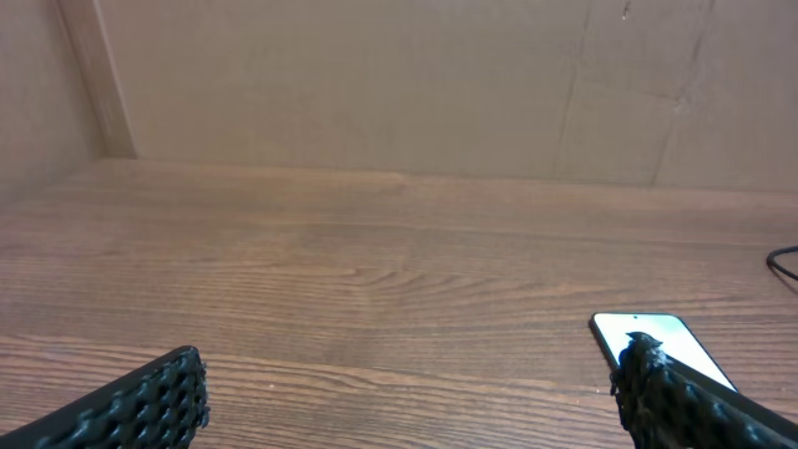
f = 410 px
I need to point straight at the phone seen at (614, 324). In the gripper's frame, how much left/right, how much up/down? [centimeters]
right: 17.6, down: 14.8

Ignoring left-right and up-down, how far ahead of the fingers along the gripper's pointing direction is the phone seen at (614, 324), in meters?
0.191

